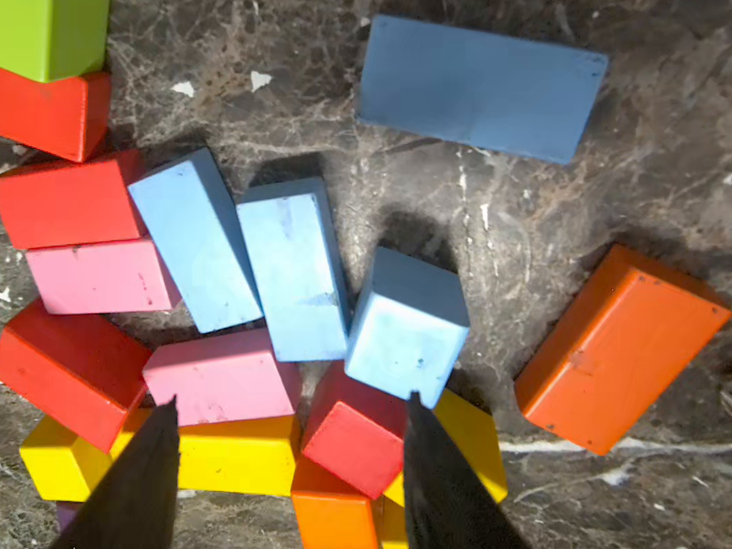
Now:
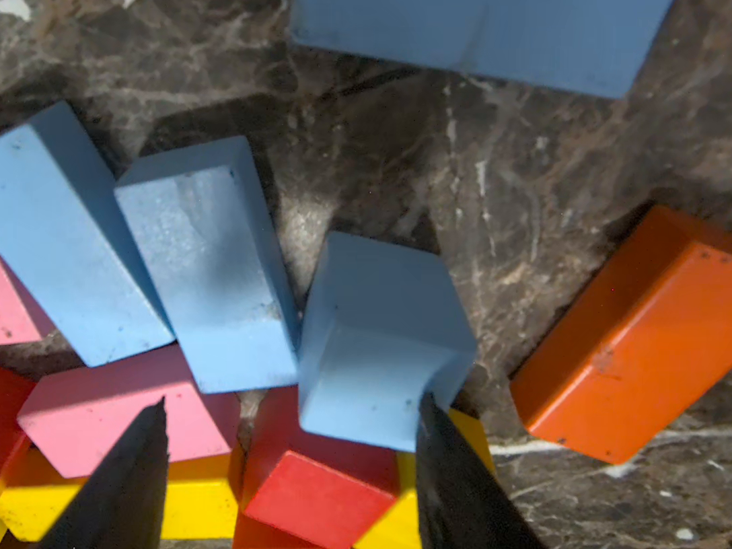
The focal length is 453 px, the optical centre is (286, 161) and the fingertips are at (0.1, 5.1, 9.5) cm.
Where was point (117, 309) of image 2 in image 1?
[226, 290]
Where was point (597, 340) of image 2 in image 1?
[572, 342]
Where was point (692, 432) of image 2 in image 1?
[674, 446]
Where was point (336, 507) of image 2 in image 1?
[371, 454]
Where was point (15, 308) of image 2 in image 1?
[158, 283]
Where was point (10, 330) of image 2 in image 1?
[151, 300]
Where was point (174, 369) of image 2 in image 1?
[260, 340]
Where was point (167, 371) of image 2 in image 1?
[254, 341]
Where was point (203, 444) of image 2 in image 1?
[272, 405]
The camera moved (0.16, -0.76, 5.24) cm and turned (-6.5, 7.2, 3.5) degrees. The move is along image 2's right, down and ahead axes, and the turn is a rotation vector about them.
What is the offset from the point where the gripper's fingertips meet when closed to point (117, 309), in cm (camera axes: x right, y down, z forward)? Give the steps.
In image 1: (226, 290)
Lens distortion: small
Without the rotation = (226, 290) rotated by (6.5, -7.2, -3.5) degrees = (176, 243)
Disparity in y = 243 - 309 = -66 px
Pixels from centre = 243 - 161 = 82 px
Depth = (focal length * move down - pixels from centre * move ahead) / disparity = (453 * (-0.76) - 82 * 5.24) / (-66) = (-344.28 - 429.68) / (-66) = -773.96 / (-66) = 11.7 cm
Right of the camera: about -4.4 cm
Down from the camera: about 3.6 cm
From the fingertips = (right, down, depth) - fingertips = (-4.4, 3.6, 11.7) - (0.1, 5.1, 9.5) = (-4.5, -1.5, 2.2) cm
Between the fingers? no
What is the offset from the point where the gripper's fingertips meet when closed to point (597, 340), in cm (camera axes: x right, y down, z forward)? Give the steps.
In image 1: (572, 342)
Lens distortion: small
Without the rotation = (572, 342) rotated by (6.5, -7.2, -3.5) degrees = (498, 261)
Disparity in x = 498 - 597 = -99 px
Pixels from centre = 498 - 286 = 212 px
Depth = (focal length * move right - pixels from centre * move ahead) / disparity = (453 * 0.16 - 212 * 5.24) / (-99) = (72.48 - 1110.88) / (-99) = -1038.4 / (-99) = 10.5 cm
Right of the camera: about 7.2 cm
Down from the camera: about 3.9 cm
From the fingertips = (right, down, depth) - fingertips = (7.2, 3.9, 10.5) - (0.1, 5.1, 9.5) = (7.1, -1.2, 1.0) cm
Between the fingers? no
